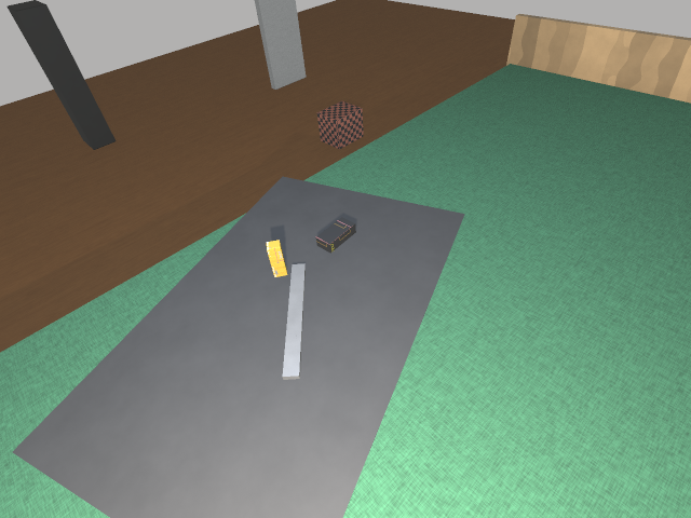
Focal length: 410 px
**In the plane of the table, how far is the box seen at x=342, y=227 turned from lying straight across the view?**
49 degrees.

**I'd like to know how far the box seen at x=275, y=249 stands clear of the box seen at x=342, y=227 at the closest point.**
7.6cm.

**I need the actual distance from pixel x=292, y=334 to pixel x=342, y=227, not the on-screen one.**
24.2cm.

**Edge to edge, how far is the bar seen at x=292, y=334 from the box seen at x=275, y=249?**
0.8cm.

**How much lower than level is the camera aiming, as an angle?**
44 degrees.

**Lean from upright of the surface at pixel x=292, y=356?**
90 degrees.

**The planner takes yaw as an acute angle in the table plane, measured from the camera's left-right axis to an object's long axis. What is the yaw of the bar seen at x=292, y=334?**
88 degrees.

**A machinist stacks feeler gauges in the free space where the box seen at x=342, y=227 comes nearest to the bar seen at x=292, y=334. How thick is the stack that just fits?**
5.2cm.

